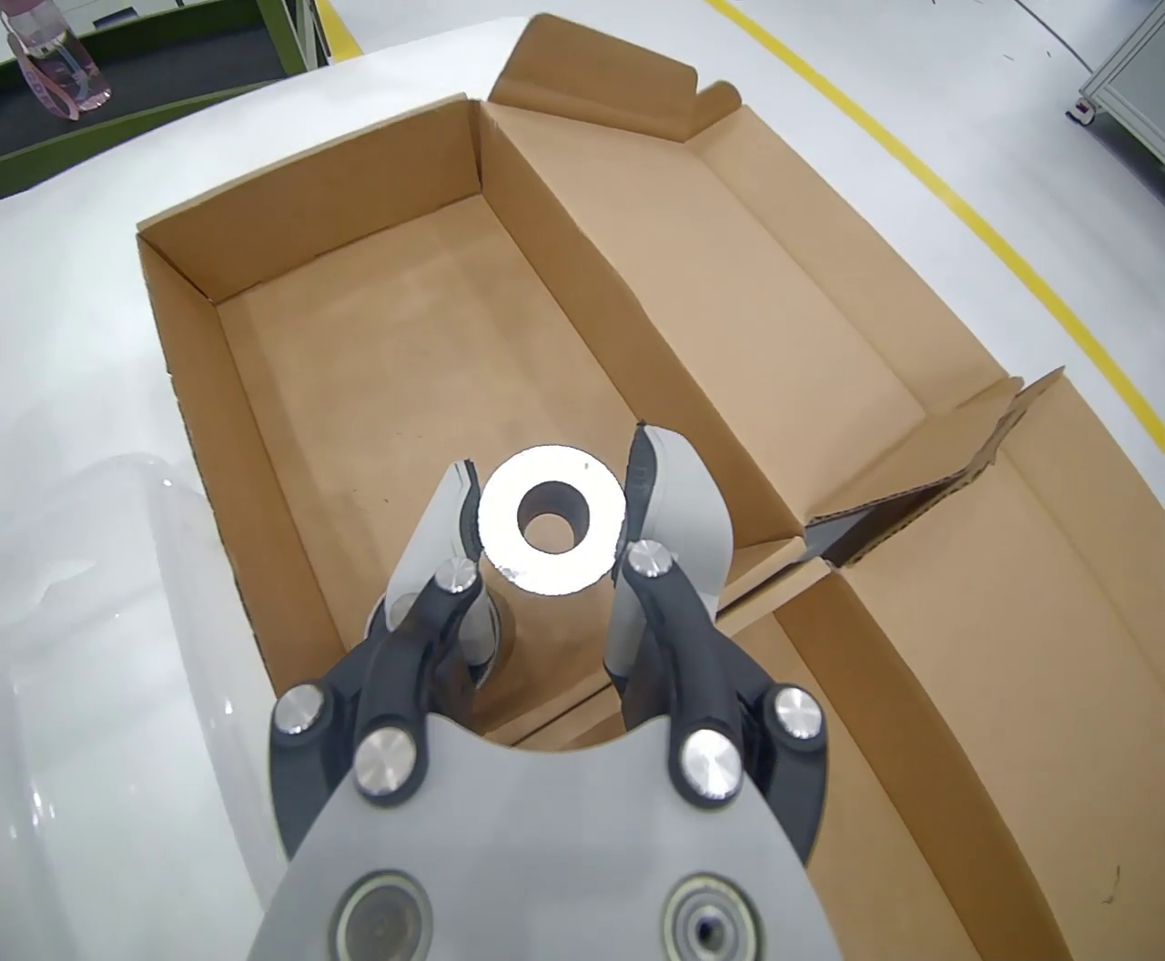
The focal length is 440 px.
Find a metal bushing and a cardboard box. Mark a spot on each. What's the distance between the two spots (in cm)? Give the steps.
Metal bushing: at (584, 554), depth ≈ 11.2 cm
Cardboard box: at (319, 208), depth ≈ 26.8 cm
Difference across the image ≈ 24.1 cm
Depth difference = 26.8 − 11.2 = 15.6 cm
Distance = √(difference across the image² + depth difference²) = √(24.1² + 15.6²) = 28.7 cm
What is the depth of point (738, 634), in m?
0.222
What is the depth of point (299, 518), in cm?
23.9
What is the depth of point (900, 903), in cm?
18.3
